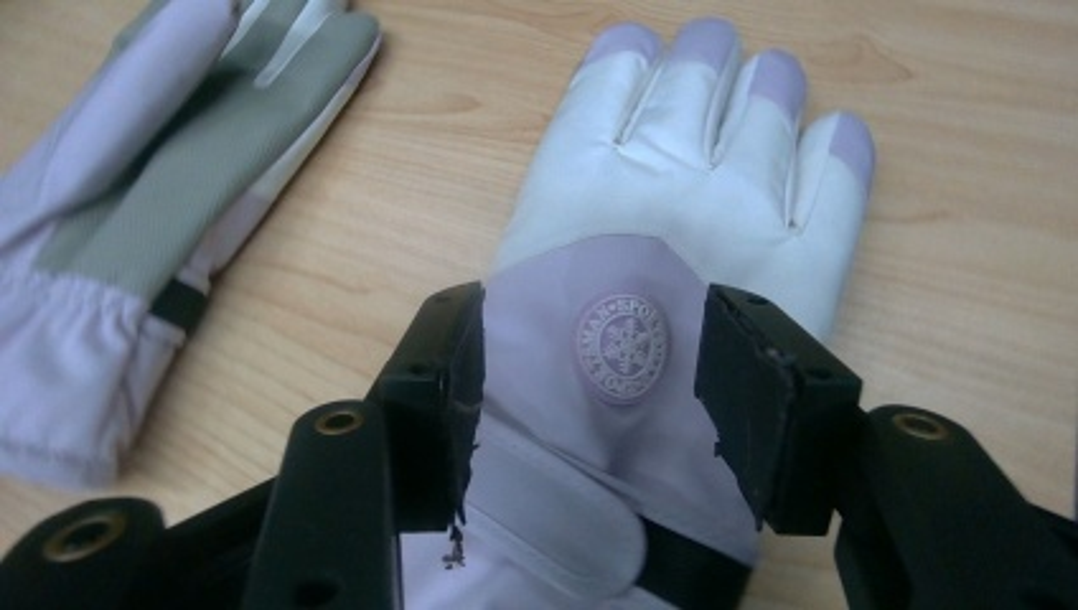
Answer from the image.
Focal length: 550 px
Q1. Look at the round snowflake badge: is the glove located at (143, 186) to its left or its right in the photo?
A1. left

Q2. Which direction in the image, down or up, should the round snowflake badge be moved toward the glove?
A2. up

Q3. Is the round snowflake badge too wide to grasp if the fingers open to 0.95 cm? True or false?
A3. true

